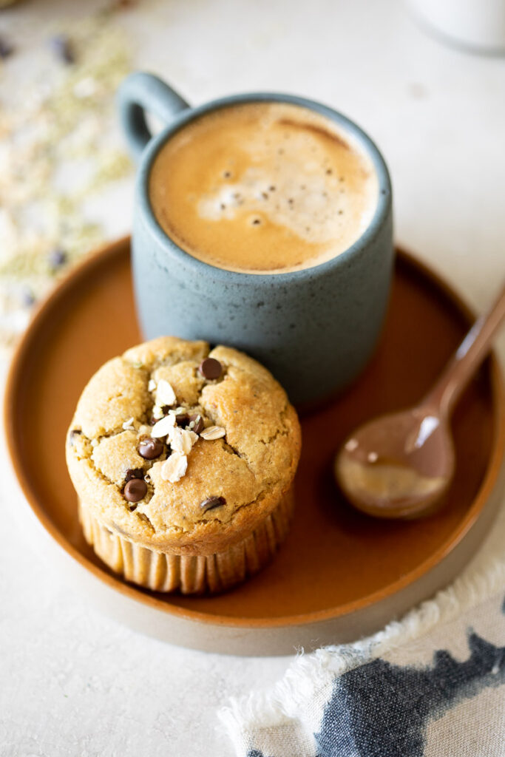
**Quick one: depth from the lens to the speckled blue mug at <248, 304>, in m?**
about 0.355 m

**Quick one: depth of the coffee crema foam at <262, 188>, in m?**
about 0.381 m

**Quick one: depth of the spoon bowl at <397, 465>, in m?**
about 0.388 m

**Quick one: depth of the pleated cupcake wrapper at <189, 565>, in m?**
about 0.351 m

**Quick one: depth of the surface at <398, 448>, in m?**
about 0.391 m

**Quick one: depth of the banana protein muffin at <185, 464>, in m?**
about 0.337 m

